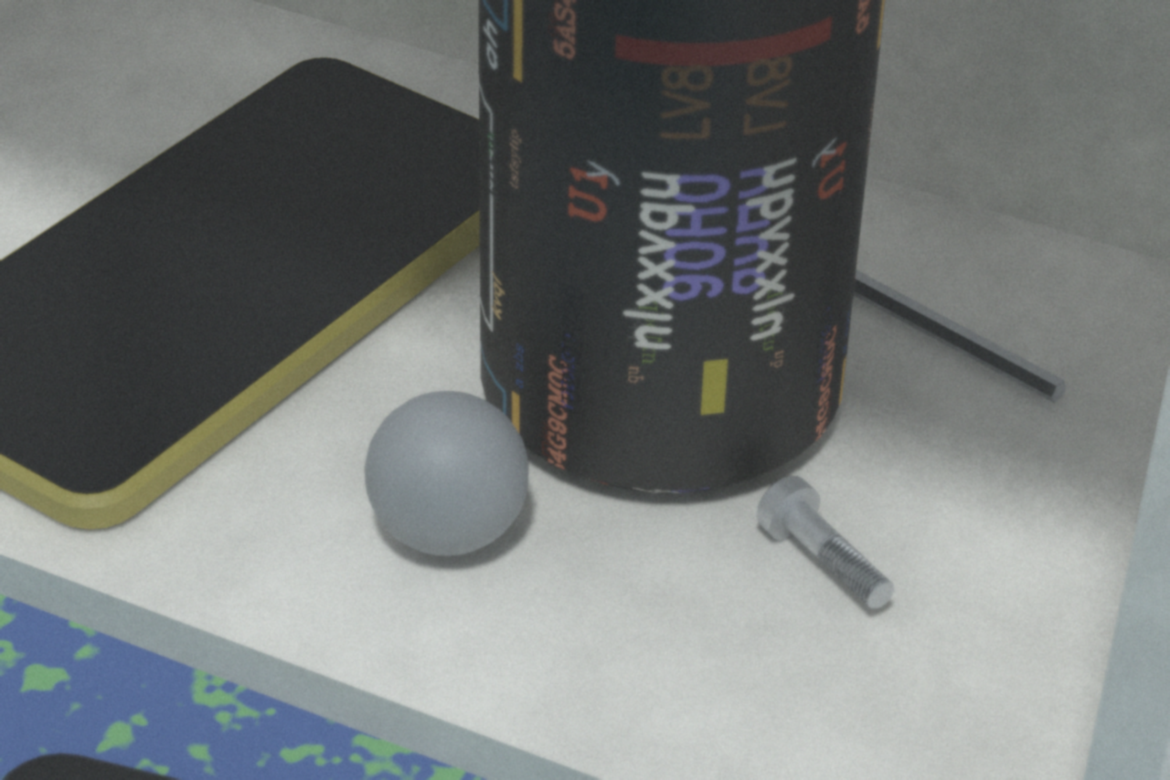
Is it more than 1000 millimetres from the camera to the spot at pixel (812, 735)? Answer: no
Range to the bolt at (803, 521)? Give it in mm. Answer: ~476 millimetres
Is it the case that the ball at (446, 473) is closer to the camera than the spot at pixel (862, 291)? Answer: yes
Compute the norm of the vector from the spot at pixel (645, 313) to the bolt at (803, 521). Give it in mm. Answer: ~49 millimetres
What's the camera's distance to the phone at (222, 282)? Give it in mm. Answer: ~525 millimetres
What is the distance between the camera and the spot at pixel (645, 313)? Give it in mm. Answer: ~459 millimetres
